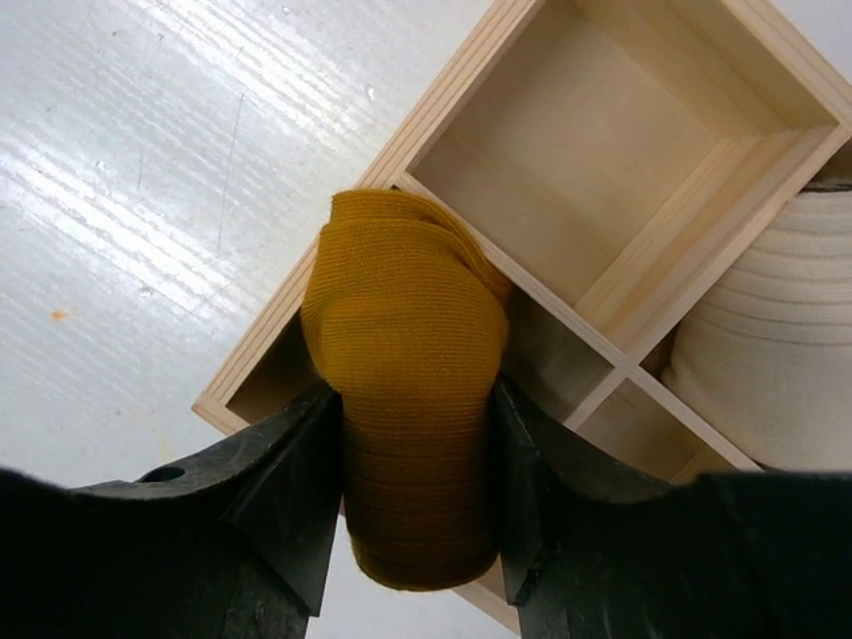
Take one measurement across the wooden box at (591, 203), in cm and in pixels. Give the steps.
Actual size ≈ 8.4 cm
Opposite edges: (386, 146), (744, 247)
Size in pixels = √((744 - 386)² + (247 - 146)²) = 372 px
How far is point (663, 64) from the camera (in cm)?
14.4
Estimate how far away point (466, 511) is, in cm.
11.9
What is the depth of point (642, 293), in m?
0.138
